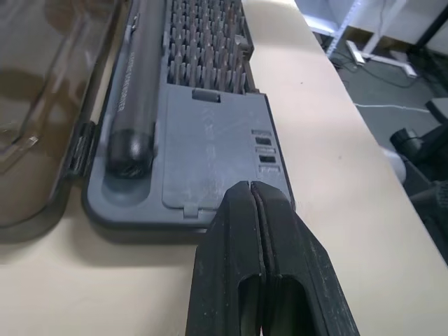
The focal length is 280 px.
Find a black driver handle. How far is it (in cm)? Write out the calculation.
Position in the image: (136, 91)
Endpoints: (122, 87), (158, 90)
Span in the image = sqrt((158 - 122)**2 + (90 - 87)**2) = 36 px
True span ~ 1.6 cm
Depth = focal length * true span / span in the image = 280 * 1.6 / 36 = 12.4 cm
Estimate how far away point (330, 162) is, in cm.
15.1
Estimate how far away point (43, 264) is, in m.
0.090
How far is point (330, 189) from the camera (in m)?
0.139
